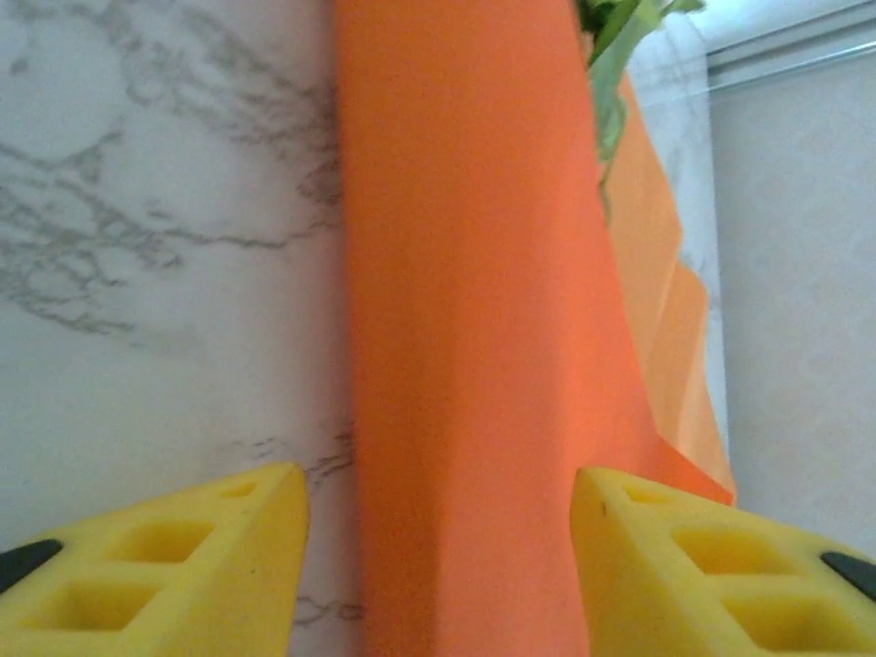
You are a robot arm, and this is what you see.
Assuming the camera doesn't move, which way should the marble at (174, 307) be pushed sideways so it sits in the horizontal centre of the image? Right
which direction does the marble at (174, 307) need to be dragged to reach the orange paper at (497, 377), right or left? Right
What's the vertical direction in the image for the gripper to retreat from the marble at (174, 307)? Down
